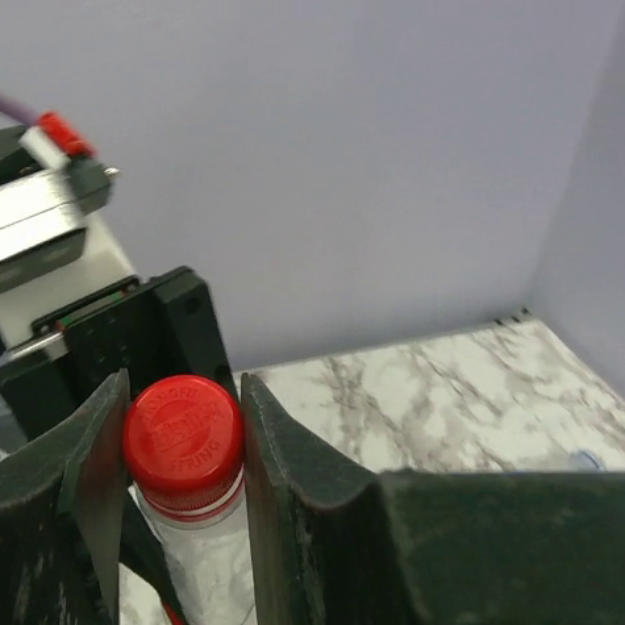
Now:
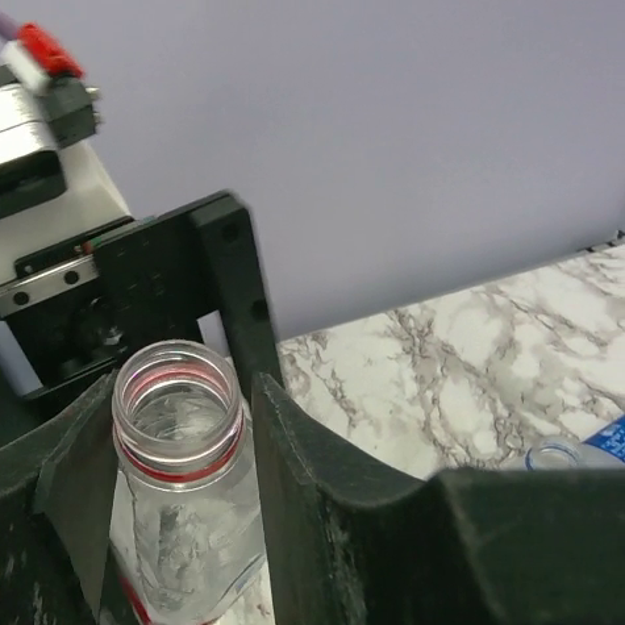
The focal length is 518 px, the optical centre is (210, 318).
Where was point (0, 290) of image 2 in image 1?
moved
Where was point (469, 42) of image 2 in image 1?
[423, 139]
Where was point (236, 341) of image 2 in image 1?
moved
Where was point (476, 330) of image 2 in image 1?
[398, 387]
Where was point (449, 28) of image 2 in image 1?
[408, 125]
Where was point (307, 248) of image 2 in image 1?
[259, 295]
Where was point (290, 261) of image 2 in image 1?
[242, 305]
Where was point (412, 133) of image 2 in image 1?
[365, 208]
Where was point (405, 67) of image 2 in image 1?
[367, 152]
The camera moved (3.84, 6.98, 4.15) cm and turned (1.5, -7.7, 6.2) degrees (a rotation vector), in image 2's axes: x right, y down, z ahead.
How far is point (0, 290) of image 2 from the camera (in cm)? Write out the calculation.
Match in image 1: it moved, so can't triangulate
Estimated depth: about 19.3 cm
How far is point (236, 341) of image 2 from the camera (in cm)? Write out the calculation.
Match in image 1: it moved, so can't triangulate
Estimated depth: about 19.7 cm
